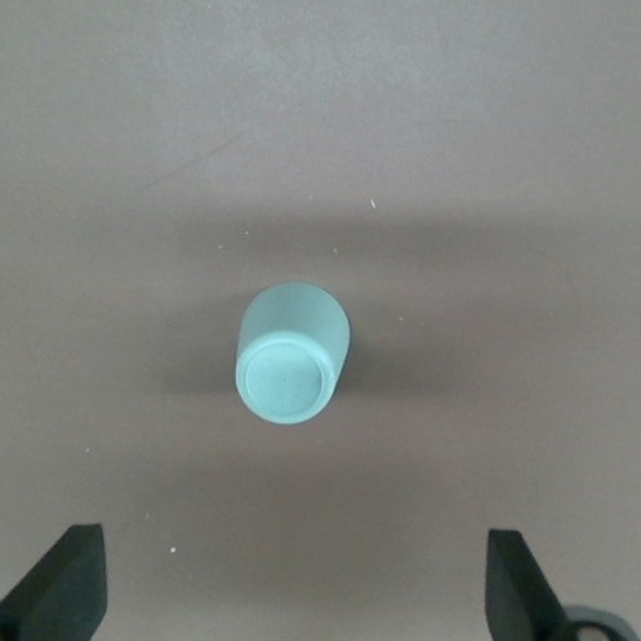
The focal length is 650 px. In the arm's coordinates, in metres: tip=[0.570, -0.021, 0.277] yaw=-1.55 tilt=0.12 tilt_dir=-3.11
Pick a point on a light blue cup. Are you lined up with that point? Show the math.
Light blue cup: at (295, 327)
Spot straight below the gripper: (323, 313)
Offset right in the image ≈ -0.015 m
Offset up in the image ≈ 0.000 m
Image right, in the arm's axes = (cos(yaw), sin(yaw)) = (cos(-1.55), sin(-1.55)) = (0.021, -1.000)
Image up, in the arm's axes = (-sin(yaw), cos(yaw)) = (1.000, 0.021)
Move = offset right × image right + offset up × image up = -0.015 × (0.021, -1.000) + 0.000 × (1.000, 0.021) = (0.000, 0.015) m
New position = tip + move = (0.570, -0.021) + (0.000, 0.015) = (0.570, -0.006) m
Distance to move = √(0.000² + 0.015²) = 0.015 m
Lined up (within 0.02 m)? 0.015 < 0.02, so yes
